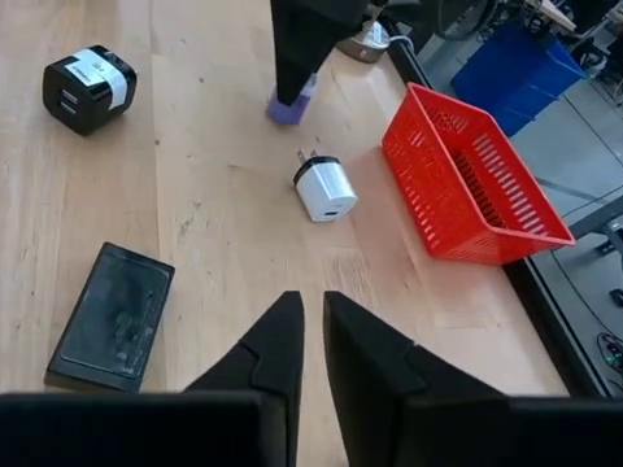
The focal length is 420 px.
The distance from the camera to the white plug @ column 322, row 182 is 27 centimetres.
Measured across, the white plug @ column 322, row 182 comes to 3 centimetres.
